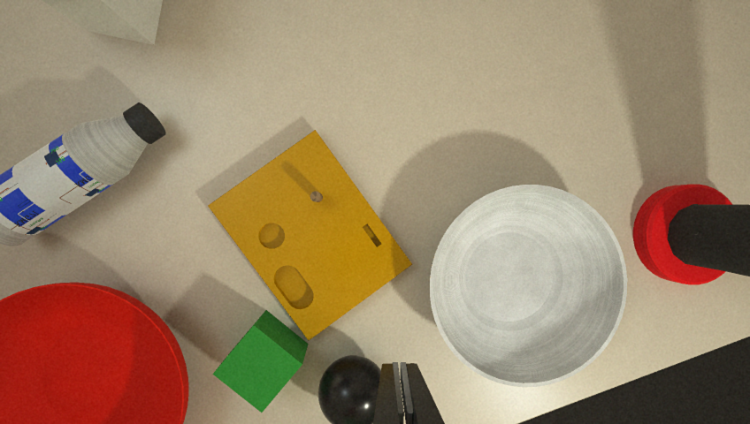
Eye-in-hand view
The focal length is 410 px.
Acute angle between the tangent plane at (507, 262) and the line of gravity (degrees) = 90
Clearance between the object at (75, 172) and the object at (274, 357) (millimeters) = 156
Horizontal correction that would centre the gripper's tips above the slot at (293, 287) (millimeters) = 65
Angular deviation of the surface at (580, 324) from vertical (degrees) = 43
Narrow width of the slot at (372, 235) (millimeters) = 5
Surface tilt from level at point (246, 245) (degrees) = 0
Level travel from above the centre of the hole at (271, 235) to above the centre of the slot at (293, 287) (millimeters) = 47
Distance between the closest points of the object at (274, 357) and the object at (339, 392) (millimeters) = 21
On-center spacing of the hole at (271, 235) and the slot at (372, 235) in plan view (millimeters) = 84
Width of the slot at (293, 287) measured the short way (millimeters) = 22
